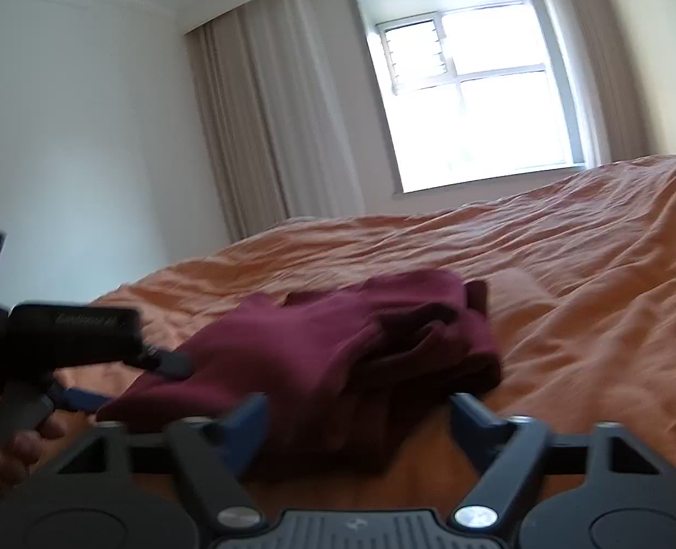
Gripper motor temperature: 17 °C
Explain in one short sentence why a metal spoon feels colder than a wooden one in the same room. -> Metal conducts heat away from your hand faster than wood does.
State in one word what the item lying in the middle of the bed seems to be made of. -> Fabric
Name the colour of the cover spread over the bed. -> Orange
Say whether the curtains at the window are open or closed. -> Open
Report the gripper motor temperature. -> 17 °C
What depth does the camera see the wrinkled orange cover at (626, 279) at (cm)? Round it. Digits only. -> 30
